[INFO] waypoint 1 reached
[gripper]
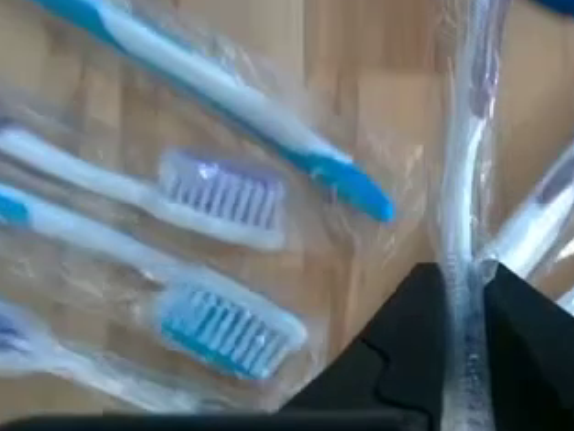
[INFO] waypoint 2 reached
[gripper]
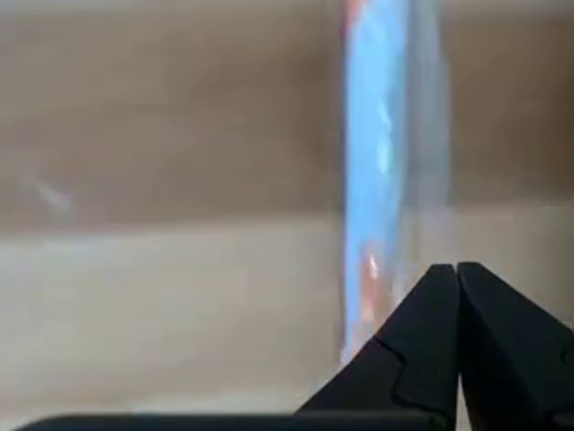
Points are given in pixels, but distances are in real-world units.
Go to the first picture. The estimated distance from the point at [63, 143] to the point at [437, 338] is 0.106 meters.
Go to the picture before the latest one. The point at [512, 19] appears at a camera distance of 0.151 meters.
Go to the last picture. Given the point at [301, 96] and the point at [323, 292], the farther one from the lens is the point at [323, 292].
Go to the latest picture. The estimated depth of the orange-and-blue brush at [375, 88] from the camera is 0.107 meters.
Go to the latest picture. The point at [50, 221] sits 0.122 meters from the camera.
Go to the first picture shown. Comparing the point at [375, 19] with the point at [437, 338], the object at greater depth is the point at [375, 19].
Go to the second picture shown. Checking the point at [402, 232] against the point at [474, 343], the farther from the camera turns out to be the point at [402, 232].
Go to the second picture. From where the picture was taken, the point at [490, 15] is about 0.099 meters away.
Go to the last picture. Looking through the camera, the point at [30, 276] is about 0.130 meters away.
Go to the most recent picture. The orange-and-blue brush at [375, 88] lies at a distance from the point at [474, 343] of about 0.050 meters.
